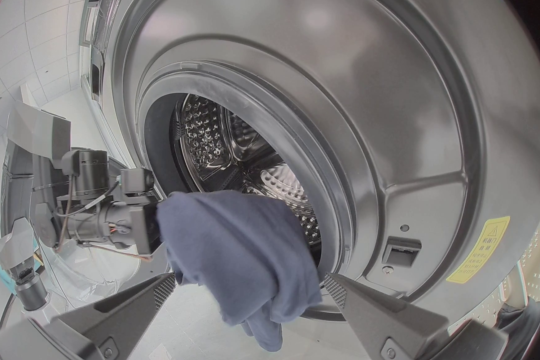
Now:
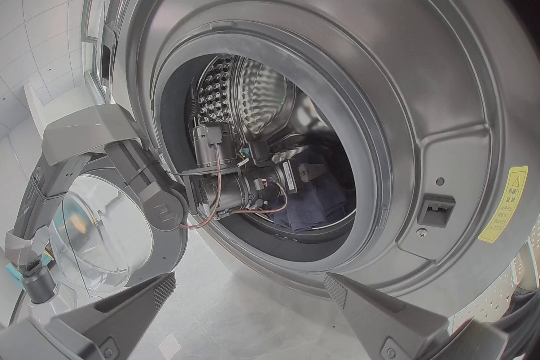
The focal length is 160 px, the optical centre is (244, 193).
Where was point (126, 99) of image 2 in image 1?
[114, 118]
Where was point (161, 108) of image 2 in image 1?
[145, 132]
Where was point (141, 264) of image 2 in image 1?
[129, 276]
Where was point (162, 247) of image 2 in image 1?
[149, 261]
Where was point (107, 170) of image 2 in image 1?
hidden
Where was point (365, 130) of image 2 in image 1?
[323, 178]
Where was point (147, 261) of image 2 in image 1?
[135, 274]
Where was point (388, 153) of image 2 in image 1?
[348, 200]
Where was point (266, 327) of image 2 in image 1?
[253, 340]
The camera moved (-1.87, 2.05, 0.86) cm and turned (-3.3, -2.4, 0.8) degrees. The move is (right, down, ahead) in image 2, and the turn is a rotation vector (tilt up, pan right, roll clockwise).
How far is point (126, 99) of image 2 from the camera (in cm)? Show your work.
In image 1: (114, 118)
Lens distortion: too large to triangulate
Estimated depth ≈ 23.4 cm
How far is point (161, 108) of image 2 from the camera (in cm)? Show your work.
In image 1: (145, 132)
Lens distortion: too large to triangulate
Estimated depth ≈ 18.4 cm
